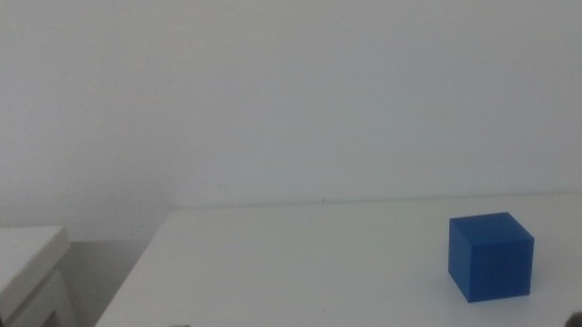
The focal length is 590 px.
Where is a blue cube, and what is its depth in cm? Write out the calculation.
Pixel: (490, 242)
Edges: (491, 214), (491, 298)
Apparent size = 298 - 214 = 84 px
Actual size ≈ 6.8 cm
Distance = focal length · actual size / apparent size = 590 · 6.8 / 84 = 47.8 cm
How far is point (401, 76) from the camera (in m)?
0.594
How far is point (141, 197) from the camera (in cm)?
64.5
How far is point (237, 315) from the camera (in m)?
0.464
